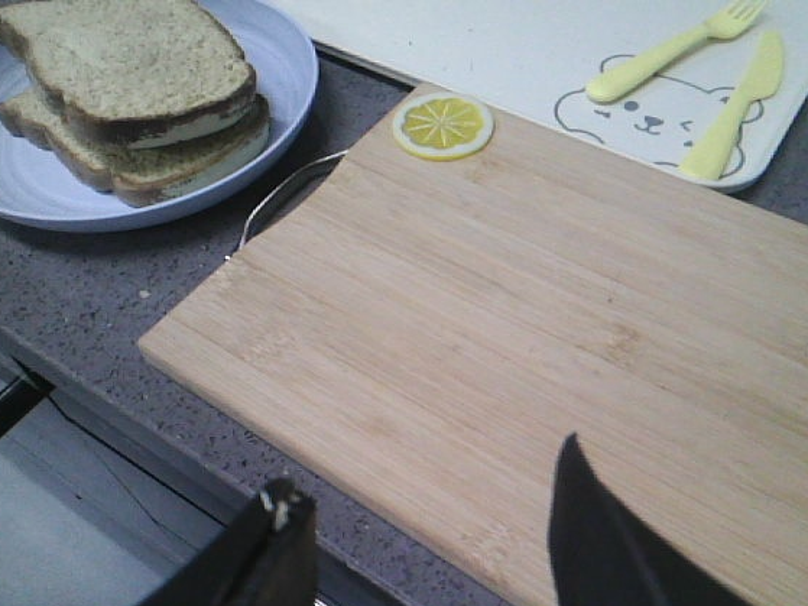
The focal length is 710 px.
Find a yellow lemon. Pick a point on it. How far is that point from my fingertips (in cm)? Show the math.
Where the fingertips would meet: pixel (431, 525), depth ≈ 11.7 cm
Yellow lemon: pixel (441, 126), depth ≈ 40.9 cm
Ahead = object depth − fingertip depth = 40.9 − 11.7 = 29.2 cm
Right of the fingertips ≈ 1.3 cm
Down from the fingertips ≈ -14.9 cm
Total distance = √(ahead² + right² + down²) = √(29.2² + 1.3² + (-14.9)²) = 32.8 cm
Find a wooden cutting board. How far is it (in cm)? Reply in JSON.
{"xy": [438, 318], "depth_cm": 33.3}
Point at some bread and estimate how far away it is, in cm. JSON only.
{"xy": [139, 73], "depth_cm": 38.4}
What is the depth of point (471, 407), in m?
0.304
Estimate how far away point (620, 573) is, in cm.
8.2
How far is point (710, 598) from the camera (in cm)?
7.6
